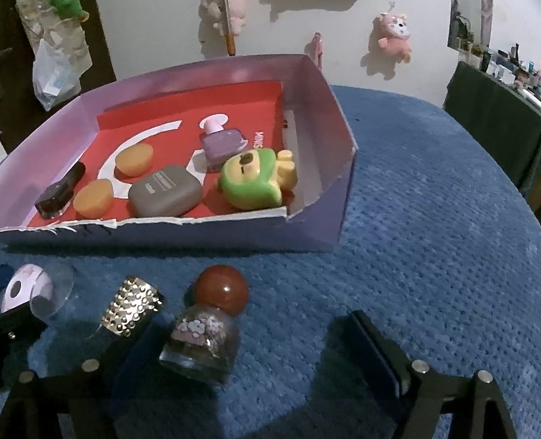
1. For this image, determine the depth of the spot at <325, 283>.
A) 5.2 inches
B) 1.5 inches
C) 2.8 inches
A) 5.2 inches
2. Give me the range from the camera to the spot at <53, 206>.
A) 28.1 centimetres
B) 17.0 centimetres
B) 17.0 centimetres
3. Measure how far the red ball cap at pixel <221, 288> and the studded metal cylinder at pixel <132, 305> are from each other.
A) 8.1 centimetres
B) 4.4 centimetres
B) 4.4 centimetres
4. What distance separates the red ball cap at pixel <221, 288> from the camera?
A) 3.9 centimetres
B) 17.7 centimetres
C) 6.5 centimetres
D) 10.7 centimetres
D) 10.7 centimetres
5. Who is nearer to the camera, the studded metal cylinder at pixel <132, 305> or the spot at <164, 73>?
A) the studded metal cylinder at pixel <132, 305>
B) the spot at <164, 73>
A) the studded metal cylinder at pixel <132, 305>
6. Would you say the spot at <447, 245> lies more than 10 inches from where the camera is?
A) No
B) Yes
A) No
